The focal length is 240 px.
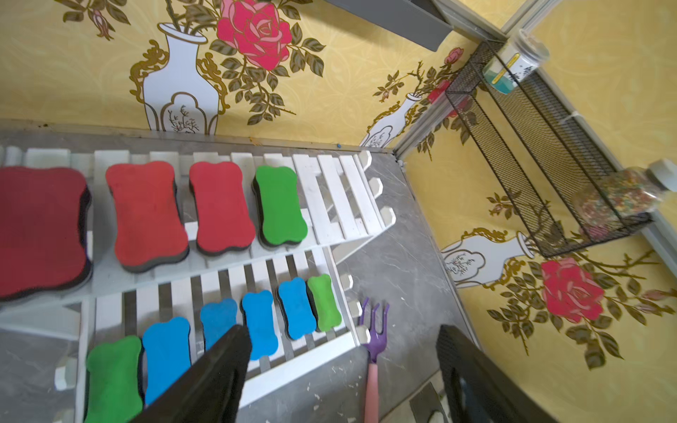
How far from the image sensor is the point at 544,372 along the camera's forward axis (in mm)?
567

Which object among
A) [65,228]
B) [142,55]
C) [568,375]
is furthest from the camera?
[568,375]

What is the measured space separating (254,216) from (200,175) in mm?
53

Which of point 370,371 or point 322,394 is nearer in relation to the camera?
point 322,394

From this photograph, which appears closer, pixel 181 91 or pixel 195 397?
pixel 195 397

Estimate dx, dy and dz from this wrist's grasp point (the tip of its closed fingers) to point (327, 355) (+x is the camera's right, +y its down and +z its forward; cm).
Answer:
(-1.7, 13.7, 21.9)

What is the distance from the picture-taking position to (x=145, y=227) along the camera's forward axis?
151 millimetres

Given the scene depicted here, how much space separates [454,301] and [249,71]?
732 mm

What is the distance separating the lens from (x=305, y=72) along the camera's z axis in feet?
1.68

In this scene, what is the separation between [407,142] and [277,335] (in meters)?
0.74

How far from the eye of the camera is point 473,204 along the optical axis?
69.0cm

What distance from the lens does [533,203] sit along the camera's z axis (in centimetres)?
56.3

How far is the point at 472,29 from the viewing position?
51.3cm

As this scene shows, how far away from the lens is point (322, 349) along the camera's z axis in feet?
1.03

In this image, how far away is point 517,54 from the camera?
47.0 centimetres

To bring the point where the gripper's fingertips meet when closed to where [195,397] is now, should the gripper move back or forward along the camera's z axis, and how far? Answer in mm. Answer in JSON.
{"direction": "back", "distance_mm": 29}

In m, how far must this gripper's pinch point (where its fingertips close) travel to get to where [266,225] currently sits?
0.12

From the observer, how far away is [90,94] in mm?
412

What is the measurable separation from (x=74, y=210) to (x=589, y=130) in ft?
2.41

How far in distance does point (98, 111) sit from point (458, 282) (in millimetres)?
956

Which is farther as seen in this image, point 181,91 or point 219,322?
point 181,91

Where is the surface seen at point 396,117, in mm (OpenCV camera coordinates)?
(179, -259, 740)

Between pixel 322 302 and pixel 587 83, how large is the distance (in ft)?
2.15

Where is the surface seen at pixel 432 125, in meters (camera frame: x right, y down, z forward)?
(0.307, -0.247, 0.777)

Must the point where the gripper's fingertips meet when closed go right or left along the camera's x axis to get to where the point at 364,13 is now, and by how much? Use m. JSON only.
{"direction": "right", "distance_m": 0.030}

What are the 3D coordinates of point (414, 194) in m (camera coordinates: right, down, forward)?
(0.267, -0.038, 0.842)

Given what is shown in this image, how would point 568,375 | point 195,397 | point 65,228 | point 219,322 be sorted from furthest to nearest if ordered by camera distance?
point 568,375
point 219,322
point 65,228
point 195,397
